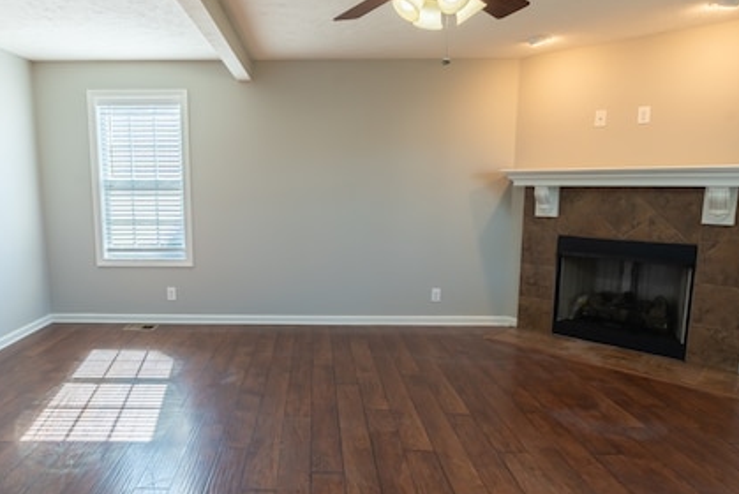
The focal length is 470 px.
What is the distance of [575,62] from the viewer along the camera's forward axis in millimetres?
4278

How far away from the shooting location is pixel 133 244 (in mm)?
4340

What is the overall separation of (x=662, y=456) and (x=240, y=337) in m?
3.06

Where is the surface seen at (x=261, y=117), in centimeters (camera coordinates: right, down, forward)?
(-104, -122, 432)

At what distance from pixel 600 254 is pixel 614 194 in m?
0.52

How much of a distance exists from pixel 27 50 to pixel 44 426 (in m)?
3.12

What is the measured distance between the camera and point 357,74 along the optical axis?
4382 mm

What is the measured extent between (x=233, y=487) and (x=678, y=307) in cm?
383

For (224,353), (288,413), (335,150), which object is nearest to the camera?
(288,413)

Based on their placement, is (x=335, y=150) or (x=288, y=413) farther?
(x=335, y=150)

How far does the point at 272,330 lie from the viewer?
4319 mm

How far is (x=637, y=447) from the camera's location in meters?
2.64

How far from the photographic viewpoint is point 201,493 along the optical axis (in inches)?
78.3

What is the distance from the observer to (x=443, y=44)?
13.1 ft

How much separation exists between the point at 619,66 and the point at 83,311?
5.31 meters

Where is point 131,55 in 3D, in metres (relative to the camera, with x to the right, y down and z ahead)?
(-2.13, -1.70, 3.92)

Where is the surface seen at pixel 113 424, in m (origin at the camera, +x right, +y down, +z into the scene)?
(-1.48, 1.02, 2.50)

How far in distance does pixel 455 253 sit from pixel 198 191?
2560 millimetres

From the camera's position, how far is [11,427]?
2397mm

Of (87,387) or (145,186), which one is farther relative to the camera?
(145,186)

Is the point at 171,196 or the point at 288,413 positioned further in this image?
the point at 171,196

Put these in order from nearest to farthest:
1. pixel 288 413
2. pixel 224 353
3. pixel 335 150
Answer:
pixel 288 413
pixel 224 353
pixel 335 150

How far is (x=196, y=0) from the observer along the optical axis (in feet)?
7.93
